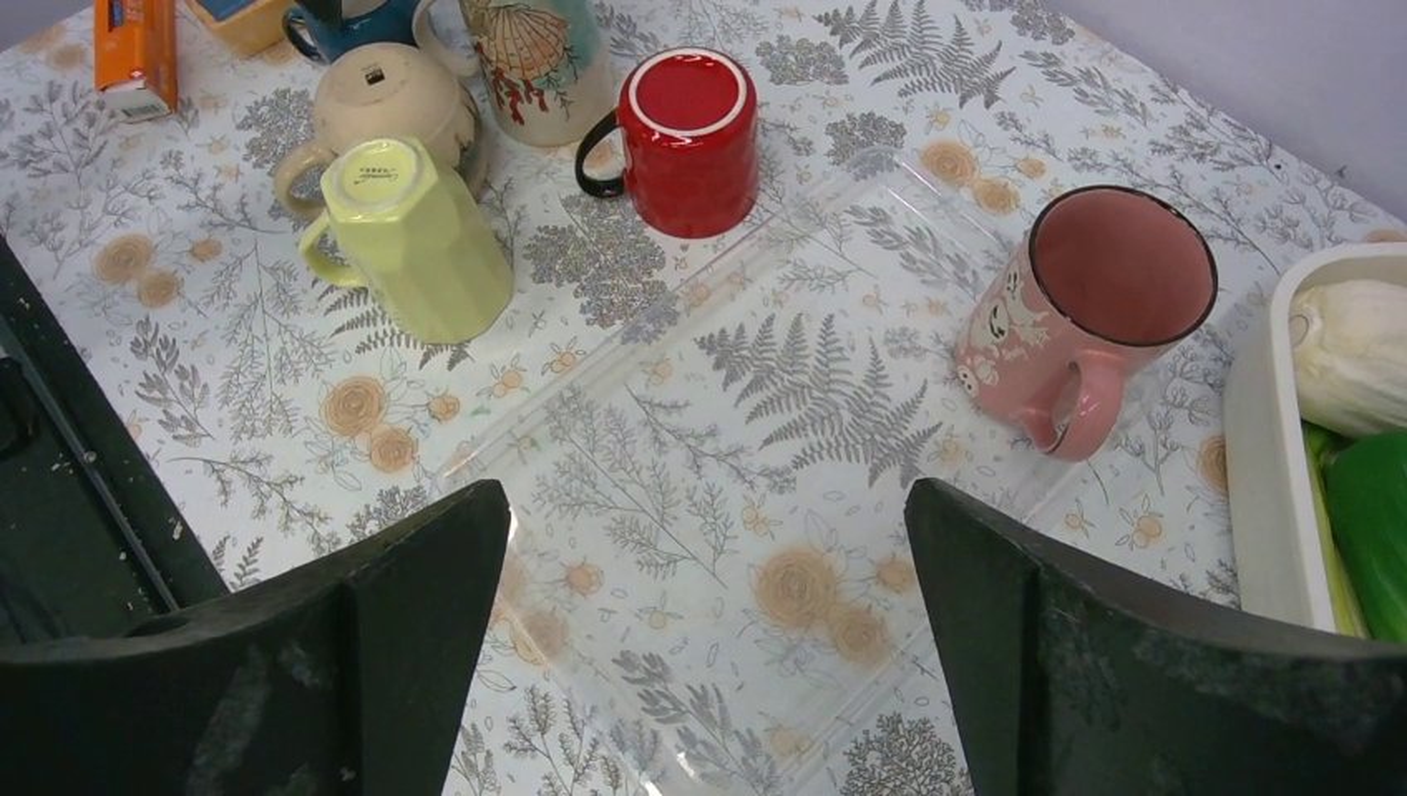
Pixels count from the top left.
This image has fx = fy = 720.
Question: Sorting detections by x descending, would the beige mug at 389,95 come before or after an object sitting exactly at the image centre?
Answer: after

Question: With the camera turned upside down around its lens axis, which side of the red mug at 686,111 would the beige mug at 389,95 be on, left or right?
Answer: right

